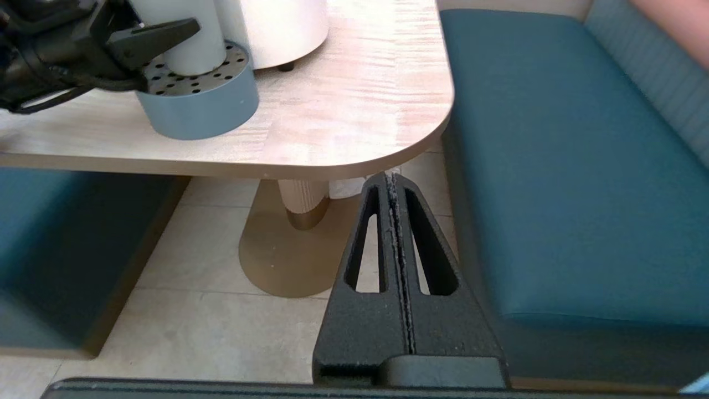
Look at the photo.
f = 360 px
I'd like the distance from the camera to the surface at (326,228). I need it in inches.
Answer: Approximately 47.5 in.
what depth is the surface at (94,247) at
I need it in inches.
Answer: Depth: 34.2 in.
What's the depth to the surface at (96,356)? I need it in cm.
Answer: Roughly 94.1 cm from the viewpoint.
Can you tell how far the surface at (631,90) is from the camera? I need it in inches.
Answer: Somewhere near 38.0 in.
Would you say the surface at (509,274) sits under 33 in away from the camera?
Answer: yep
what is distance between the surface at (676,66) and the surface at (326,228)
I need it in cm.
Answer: Best guess: 105.4 cm.
